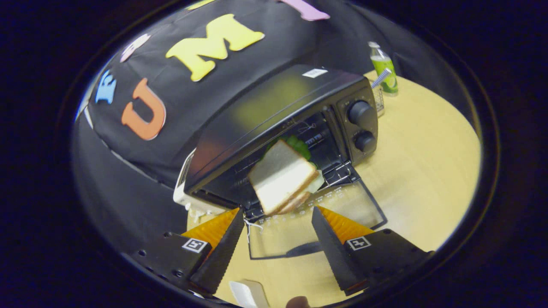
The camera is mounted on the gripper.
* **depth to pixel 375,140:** 17.0 cm.
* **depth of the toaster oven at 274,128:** 14.0 cm.
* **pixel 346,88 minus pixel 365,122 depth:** -2.8 cm.
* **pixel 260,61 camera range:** 38.7 cm.
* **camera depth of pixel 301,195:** 17.9 cm.
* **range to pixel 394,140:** 21.3 cm.
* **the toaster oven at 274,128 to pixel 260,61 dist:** 44.7 cm.
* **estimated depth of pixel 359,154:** 20.7 cm.
